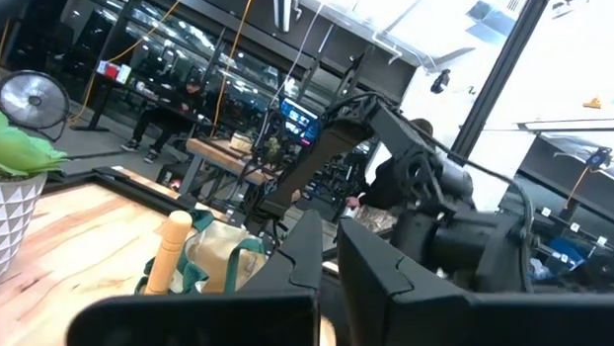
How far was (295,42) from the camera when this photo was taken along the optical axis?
422.3 cm

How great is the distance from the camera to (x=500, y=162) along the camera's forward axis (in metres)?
3.642

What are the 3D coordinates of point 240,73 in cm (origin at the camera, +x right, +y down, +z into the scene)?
(-86.7, -129.1, 416.8)

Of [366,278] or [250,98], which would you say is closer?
[366,278]

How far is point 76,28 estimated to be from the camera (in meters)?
3.883

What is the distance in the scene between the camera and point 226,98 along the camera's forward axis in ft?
13.481

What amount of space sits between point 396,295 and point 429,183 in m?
0.332

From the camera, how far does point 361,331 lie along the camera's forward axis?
0.083 m

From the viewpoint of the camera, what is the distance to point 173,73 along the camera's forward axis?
158.29 inches

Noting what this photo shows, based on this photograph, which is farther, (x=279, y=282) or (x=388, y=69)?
(x=388, y=69)

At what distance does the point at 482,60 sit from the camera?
3582mm

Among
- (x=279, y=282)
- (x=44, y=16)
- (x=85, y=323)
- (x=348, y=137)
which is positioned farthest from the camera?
(x=44, y=16)

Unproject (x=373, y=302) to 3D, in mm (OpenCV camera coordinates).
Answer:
(16, 30, 74)

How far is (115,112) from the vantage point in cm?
406.9

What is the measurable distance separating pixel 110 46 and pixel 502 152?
191.67 inches

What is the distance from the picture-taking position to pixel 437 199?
0.346 m

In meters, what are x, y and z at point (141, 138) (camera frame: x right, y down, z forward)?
(-2.080, -0.429, 4.008)

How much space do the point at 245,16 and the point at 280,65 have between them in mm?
771

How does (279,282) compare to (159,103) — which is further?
(159,103)

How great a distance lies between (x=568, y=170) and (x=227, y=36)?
4643 millimetres

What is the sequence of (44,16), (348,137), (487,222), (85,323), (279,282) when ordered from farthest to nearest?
(44,16)
(348,137)
(487,222)
(279,282)
(85,323)

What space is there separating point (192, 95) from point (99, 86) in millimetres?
1136

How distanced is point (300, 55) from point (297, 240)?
439.7 centimetres
